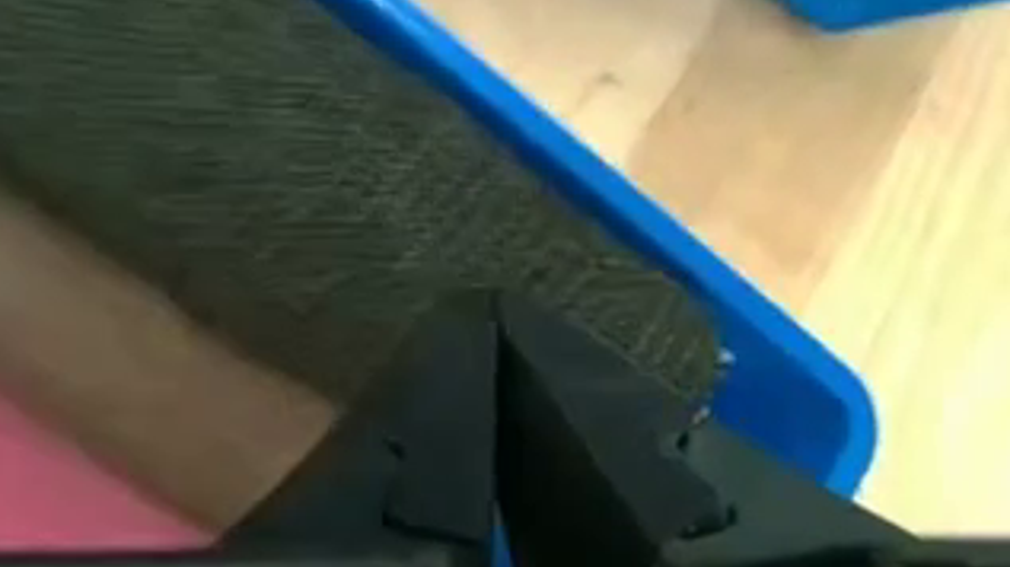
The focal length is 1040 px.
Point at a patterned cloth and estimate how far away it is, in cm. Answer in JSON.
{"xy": [151, 81], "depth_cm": 12.3}
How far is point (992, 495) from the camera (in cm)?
20.5
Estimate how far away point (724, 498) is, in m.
0.062
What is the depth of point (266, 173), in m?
0.123
